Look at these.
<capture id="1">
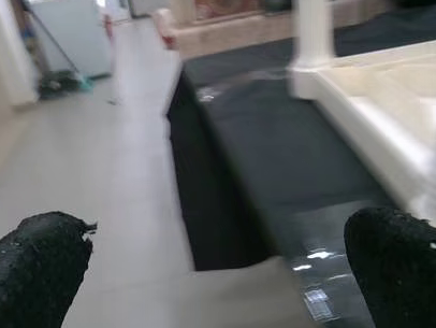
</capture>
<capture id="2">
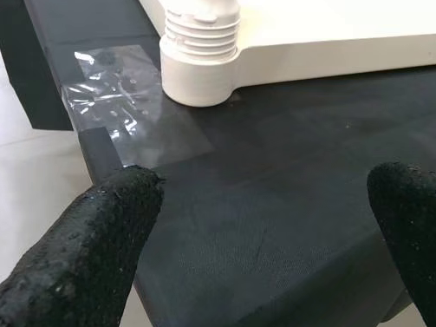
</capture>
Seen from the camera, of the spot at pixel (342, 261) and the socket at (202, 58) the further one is the socket at (202, 58).
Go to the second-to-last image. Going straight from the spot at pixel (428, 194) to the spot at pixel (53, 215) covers 22 centimeters.
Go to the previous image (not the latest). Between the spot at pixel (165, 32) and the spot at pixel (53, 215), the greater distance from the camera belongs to the spot at pixel (165, 32).
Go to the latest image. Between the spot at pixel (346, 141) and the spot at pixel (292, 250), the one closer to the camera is the spot at pixel (292, 250).
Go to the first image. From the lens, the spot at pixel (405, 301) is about 8 centimeters away.
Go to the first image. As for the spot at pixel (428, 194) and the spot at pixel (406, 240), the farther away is the spot at pixel (428, 194).
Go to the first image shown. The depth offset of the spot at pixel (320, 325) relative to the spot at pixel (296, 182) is -14 centimeters.
